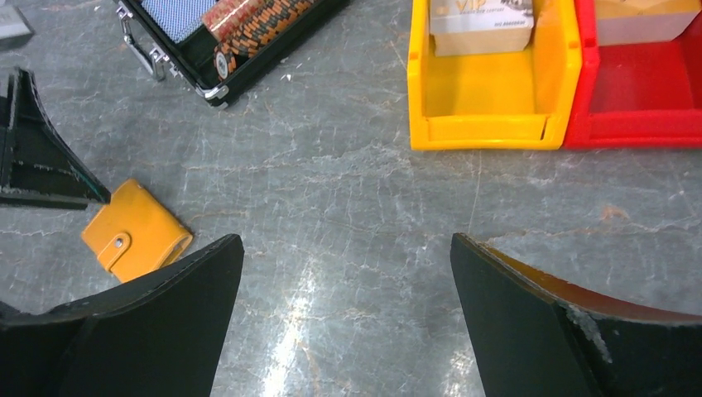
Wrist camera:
1. What's the distance from my viewpoint to the spot at pixel (425, 45) (inches)?
roughly 11.6 in
2. is the spot at pixel (657, 219) further away than 20 in from cam
no
3. How far away from the viewer does the spot at pixel (374, 81) sit (inches)?
roughly 14.5 in
4. distance from camera to the spot at pixel (295, 64) (inches)?
roughly 15.6 in
5. From the viewpoint of this shot, is the spot at pixel (564, 330) under 5 in away?
yes
6. Say how far the spot at pixel (657, 219) is from the spot at pixel (564, 330). I need it in inches.
roughly 11.4 in
7. which one closer to camera, the spot at pixel (202, 260) or the spot at pixel (36, 246)?
the spot at pixel (202, 260)
